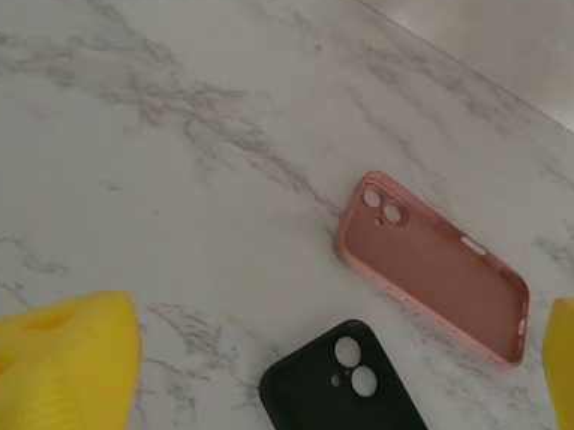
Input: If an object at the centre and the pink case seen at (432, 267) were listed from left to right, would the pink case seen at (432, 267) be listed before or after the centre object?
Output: After
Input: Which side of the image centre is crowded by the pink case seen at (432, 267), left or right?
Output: Right
